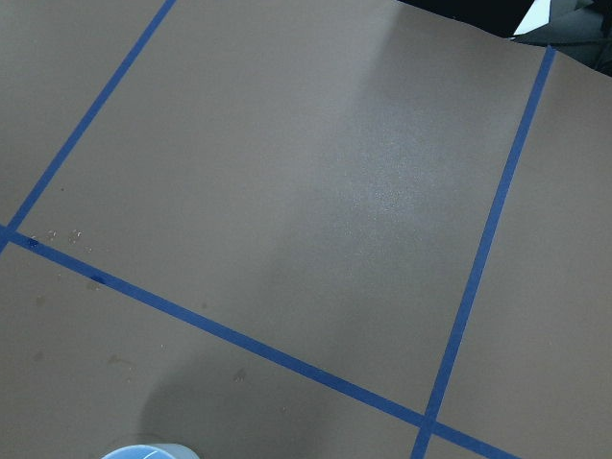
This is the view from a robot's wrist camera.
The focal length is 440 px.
Question: For this image, determine the depth of the spot at pixel column 473, row 223. (in metres) Just the number.
Answer: 0.408

Question: The spot at pixel column 90, row 83 to the spot at pixel column 611, row 346, how far? (in metres) Just the number.
Answer: 0.543

Question: Estimate depth: the spot at pixel column 151, row 253. (in metres) Just the number.
Answer: 0.394

Question: The spot at pixel column 90, row 83 is less than 0.9 meters from camera, true? Write 1 for yes and 0 for no.
Answer: 1

